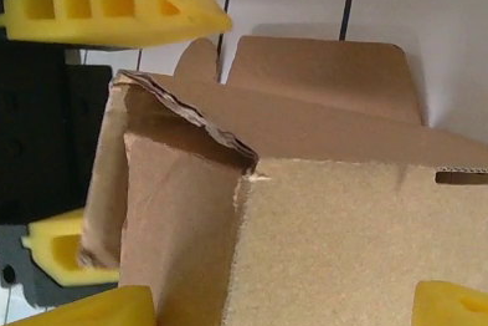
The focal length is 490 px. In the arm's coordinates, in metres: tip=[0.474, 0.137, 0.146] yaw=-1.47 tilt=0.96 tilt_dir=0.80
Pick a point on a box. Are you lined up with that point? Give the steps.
Box: at (284, 198)
Going straight down, the gripper lands at: (282, 309)
Offset right in the picture ≈ 0.013 m
Offset up in the picture ≈ 0.020 m
Picture right, in the arm's axes = (cos(yaw), sin(yaw)) = (cos(-1.47), sin(-1.47)) = (0.101, -0.995)
Picture up, in the arm's axes = (-sin(yaw), cos(yaw)) = (0.995, 0.101)
Move = offset right · picture right + offset up · picture up = 0.013 · (0.101, -0.995) + 0.020 · (0.995, 0.101) = (0.021, -0.011) m
Target = tip + move = (0.474, 0.137) + (0.021, -0.011) = (0.495, 0.126) m
Length of the move = √(0.021² + (-0.011)²) = 0.024 m
Lined up (within 0.02 m)? 0.024 ≥ 0.02, so no
